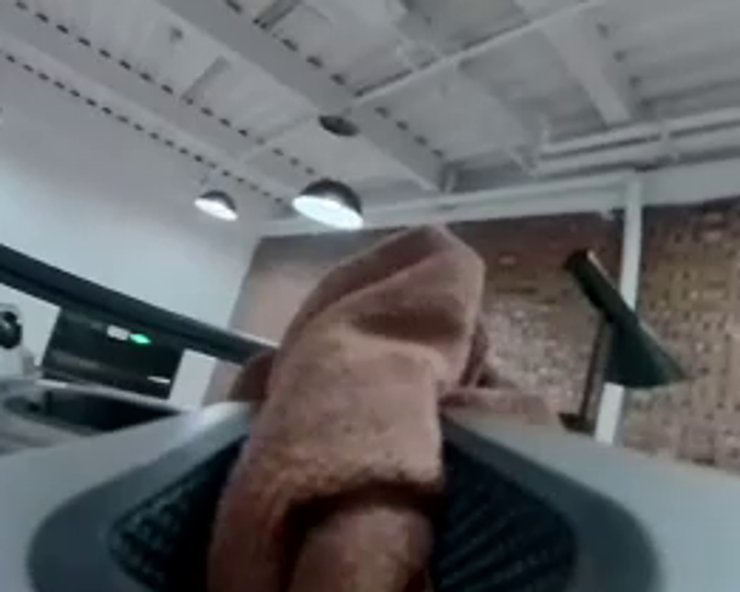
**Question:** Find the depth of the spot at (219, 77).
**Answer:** approx. 3.47 m

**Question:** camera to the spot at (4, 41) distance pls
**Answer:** approx. 3.44 m

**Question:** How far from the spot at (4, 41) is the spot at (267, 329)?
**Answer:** approx. 4.96 m

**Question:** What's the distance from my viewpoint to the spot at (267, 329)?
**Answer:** approx. 5.62 m

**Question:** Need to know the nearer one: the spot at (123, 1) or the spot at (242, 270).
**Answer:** the spot at (123, 1)

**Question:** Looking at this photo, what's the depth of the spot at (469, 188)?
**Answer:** approx. 3.75 m

